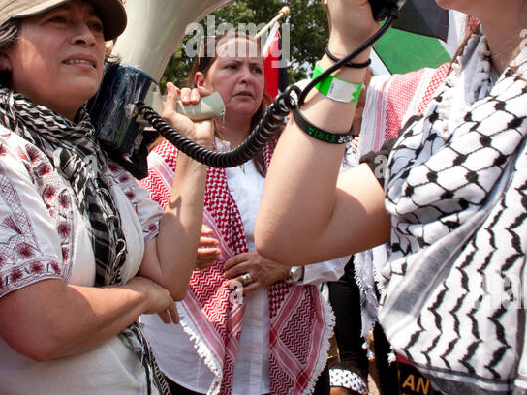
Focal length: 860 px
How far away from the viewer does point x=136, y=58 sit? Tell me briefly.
It's roughly 1.63 metres from the lens.

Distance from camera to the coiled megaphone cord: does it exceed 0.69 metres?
Yes.

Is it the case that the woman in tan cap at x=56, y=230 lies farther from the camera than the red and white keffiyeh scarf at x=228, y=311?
No.

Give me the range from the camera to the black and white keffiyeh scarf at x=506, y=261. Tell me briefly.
0.83 metres from the camera.

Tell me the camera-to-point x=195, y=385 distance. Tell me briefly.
Close to 2.01 metres.

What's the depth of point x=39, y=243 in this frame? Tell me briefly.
I'd say 1.20 metres.

